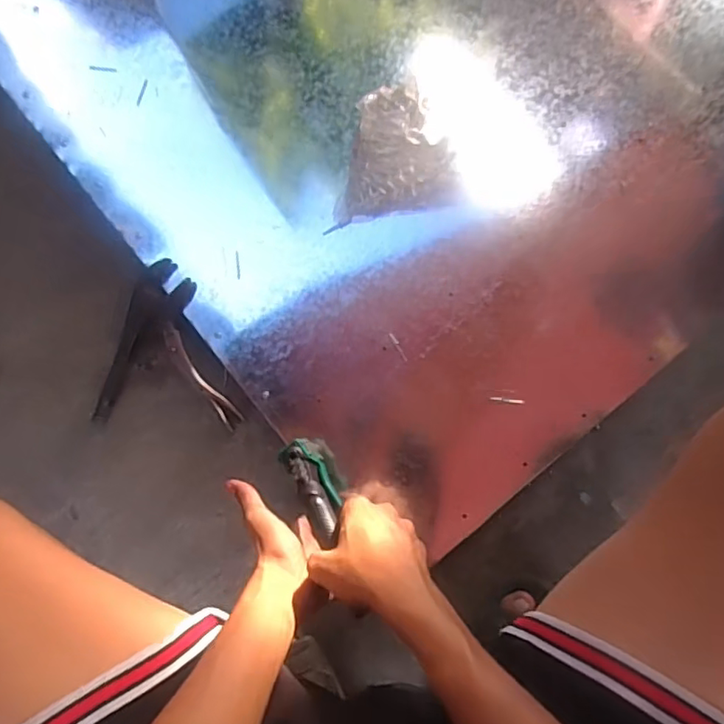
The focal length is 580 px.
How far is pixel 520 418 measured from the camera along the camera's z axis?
655 mm

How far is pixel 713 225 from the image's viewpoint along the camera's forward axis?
67.6 cm

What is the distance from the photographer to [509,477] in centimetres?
64.8

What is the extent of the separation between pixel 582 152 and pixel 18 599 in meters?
0.712

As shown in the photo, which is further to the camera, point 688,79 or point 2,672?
point 688,79

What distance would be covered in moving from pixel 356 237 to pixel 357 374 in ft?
0.545

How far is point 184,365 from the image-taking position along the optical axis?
696mm

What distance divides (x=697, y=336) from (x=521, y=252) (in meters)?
0.229

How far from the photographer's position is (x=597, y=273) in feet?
2.209

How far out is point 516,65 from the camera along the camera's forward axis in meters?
0.709

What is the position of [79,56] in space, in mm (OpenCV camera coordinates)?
(-361, -390, 738)

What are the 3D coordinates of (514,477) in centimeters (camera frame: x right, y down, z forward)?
(17.1, 12.9, 64.7)

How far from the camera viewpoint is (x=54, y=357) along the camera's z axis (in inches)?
28.70

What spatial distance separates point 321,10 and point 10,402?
63.1 cm

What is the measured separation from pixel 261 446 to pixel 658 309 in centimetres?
49.4

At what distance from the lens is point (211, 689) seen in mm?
371

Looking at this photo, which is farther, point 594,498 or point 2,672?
point 594,498

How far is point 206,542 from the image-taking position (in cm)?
68.8

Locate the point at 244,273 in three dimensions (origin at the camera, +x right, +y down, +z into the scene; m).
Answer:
(-0.142, -0.106, 0.697)

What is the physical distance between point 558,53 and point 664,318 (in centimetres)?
34.7

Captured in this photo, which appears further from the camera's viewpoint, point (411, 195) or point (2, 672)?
point (411, 195)
